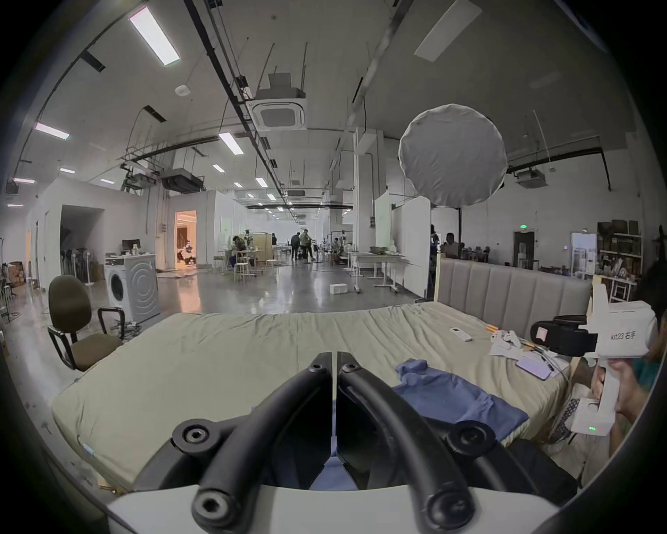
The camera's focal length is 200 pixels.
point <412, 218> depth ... 350.4 cm
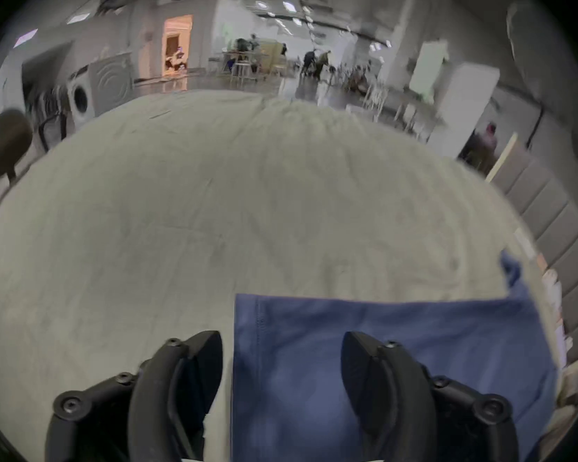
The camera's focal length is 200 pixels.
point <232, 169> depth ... 24.2 cm
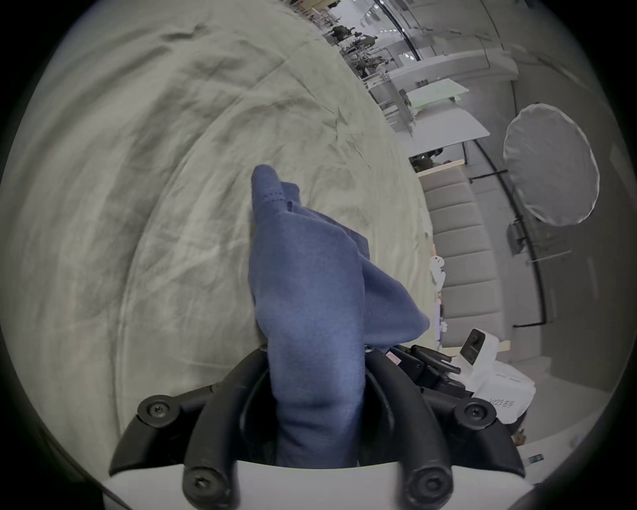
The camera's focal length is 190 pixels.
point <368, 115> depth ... 41.6 cm
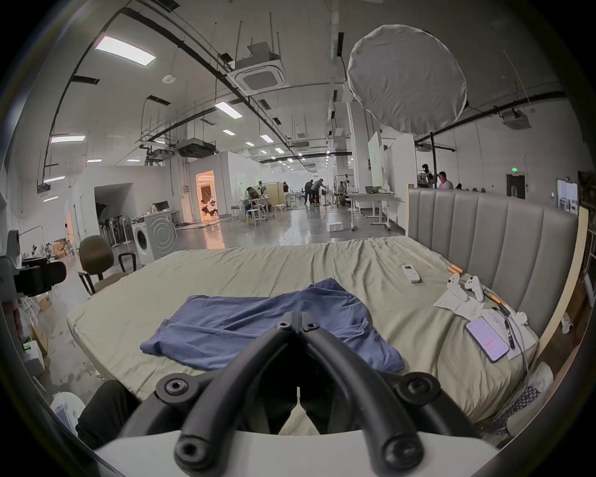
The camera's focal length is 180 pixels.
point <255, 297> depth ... 61.3 cm
